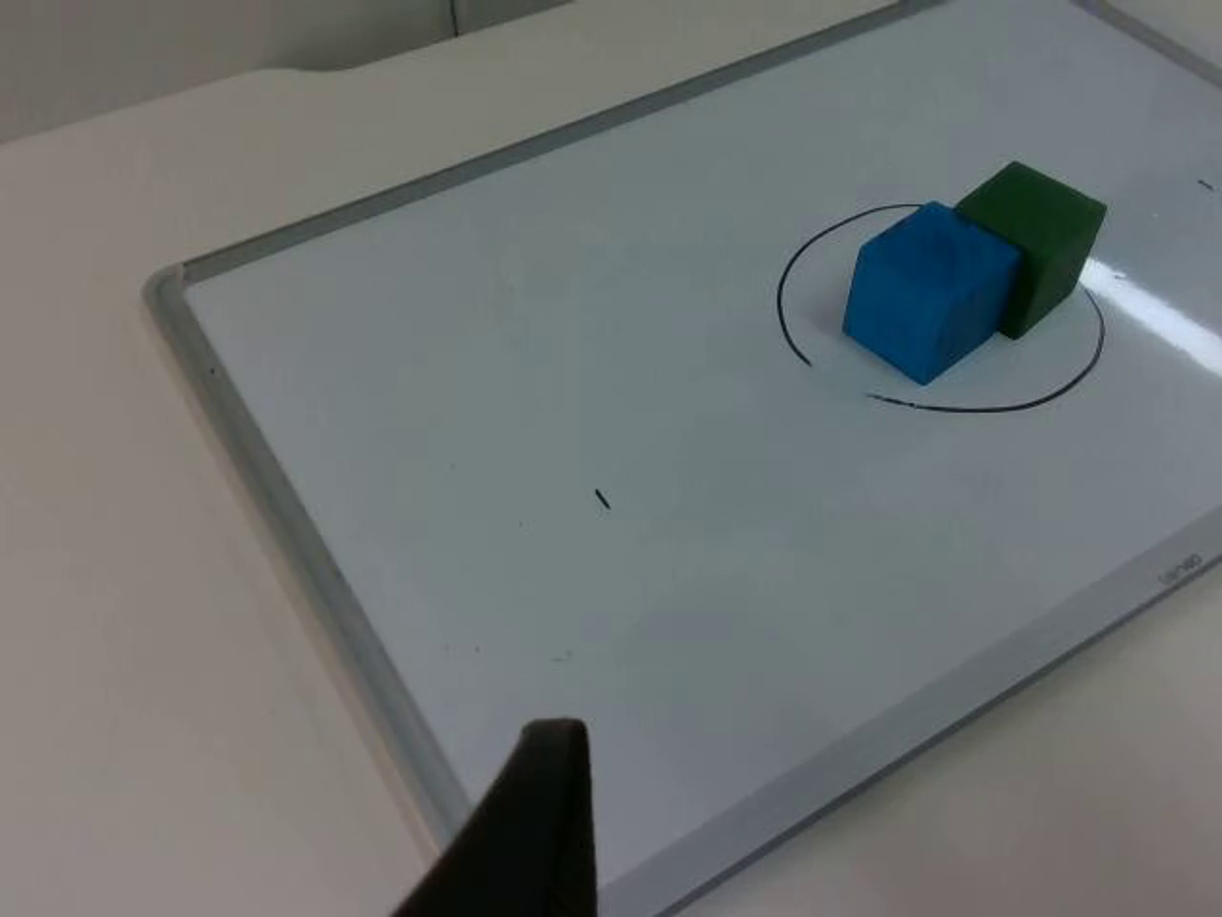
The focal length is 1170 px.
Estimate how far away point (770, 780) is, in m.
0.403
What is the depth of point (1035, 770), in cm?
40.8
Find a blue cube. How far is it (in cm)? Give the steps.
Position in the image: (930, 277)
Opposite edges: (886, 360), (967, 221)
Span in pixels = sqrt((967 - 886)^2 + (360 - 221)^2) = 161 px
Actual span ≈ 6.8 cm
Depth = focal length * actual span / span in pixels = 1170 * 6.8 / 161 = 49.4 cm
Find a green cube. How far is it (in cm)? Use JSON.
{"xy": [1051, 220], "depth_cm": 51.3}
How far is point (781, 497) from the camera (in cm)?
48.3
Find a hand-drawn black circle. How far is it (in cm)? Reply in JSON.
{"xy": [1062, 390], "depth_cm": 52.1}
